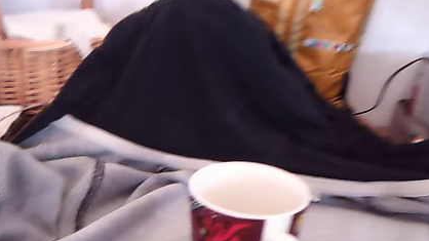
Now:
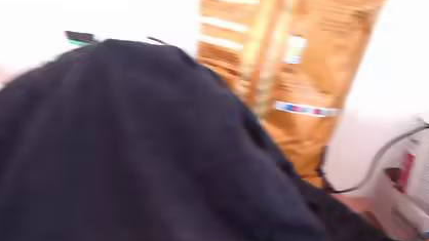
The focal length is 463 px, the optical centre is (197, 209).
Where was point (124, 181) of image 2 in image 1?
[194, 82]
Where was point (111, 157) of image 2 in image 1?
[187, 66]
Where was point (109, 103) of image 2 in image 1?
[187, 31]
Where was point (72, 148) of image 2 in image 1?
[163, 60]
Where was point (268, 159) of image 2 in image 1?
[291, 74]
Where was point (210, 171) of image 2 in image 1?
[250, 79]
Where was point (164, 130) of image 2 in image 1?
[221, 50]
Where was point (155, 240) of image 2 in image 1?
[212, 121]
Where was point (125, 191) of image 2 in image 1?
[195, 89]
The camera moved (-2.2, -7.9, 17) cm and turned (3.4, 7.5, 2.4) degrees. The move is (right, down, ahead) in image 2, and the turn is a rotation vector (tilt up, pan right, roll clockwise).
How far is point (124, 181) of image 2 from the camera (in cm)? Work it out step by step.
In image 1: (194, 82)
Lens distortion: small
Corrected for the turn = (194, 82) rotated by (-3.4, -7.5, -2.4) degrees = (129, 112)
Disparity in y = 112 - 181 = -69 px
Pixels from centre = 112 - 209 = -97 px
Depth = (focal length × move down - pixels from centre × move ahead) / disparity = (463 × (-7.9) - (-97) × 17) / (-69) = (-3657.7 - (-1649)) / (-69) = -2008.7 / (-69) = 29.1 cm
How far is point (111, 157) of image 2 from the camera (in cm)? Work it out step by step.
In image 1: (187, 66)
Lens distortion: small
Corrected for the turn = (187, 66) rotated by (-3.4, -7.5, -2.4) degrees = (121, 96)
Disparity in y = 96 - 157 = -61 px
Pixels from centre = 96 - 209 = -113 px
Depth = (focal length × move down - pixels from centre × move ahead) / disparity = (463 × (-7.9) - (-113) × 17) / (-61) = (-3657.7 - (-1921)) / (-61) = -1736.7 / (-61) = 28.5 cm
